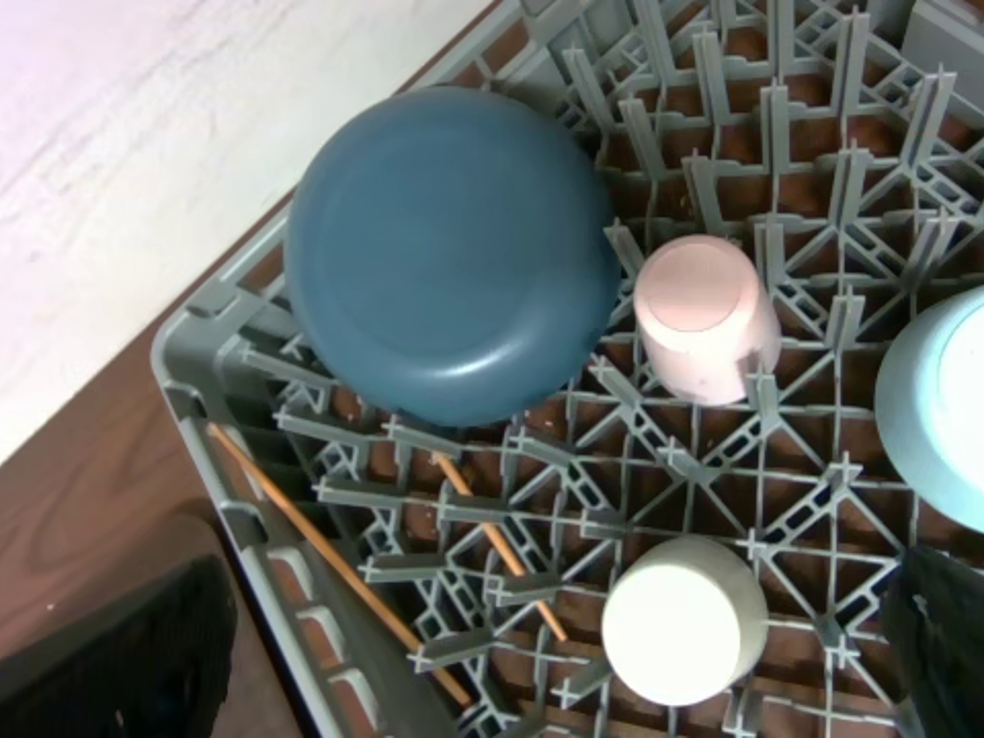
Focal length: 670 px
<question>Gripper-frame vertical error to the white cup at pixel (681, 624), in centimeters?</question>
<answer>down by 13.9</answer>
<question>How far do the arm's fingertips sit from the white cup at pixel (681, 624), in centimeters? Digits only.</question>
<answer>20.0</answer>
